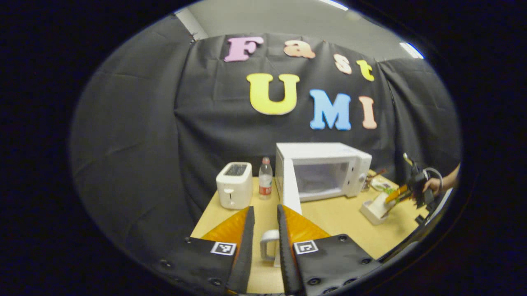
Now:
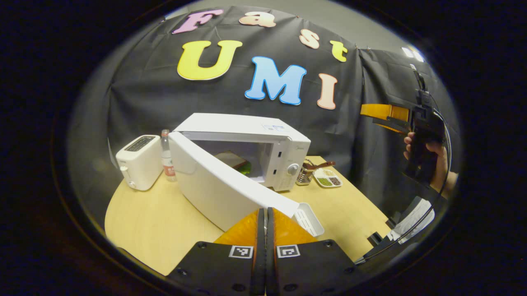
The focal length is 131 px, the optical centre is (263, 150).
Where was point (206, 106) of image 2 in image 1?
[281, 137]
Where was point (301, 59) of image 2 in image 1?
[343, 86]
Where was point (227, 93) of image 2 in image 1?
[295, 124]
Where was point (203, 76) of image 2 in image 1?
[277, 110]
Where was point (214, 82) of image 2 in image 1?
[285, 115]
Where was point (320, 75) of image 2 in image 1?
[360, 98]
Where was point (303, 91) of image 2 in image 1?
[351, 116]
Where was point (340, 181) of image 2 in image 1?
[390, 185]
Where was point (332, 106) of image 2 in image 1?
[374, 125]
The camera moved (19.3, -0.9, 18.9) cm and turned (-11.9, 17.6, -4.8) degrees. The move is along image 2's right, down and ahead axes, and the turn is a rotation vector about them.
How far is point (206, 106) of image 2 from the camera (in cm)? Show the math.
In image 1: (281, 137)
Lens distortion: too large to triangulate
Depth ≈ 63.1 cm
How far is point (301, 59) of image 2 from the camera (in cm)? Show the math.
In image 1: (343, 86)
Lens distortion: too large to triangulate
Depth ≈ 64.6 cm
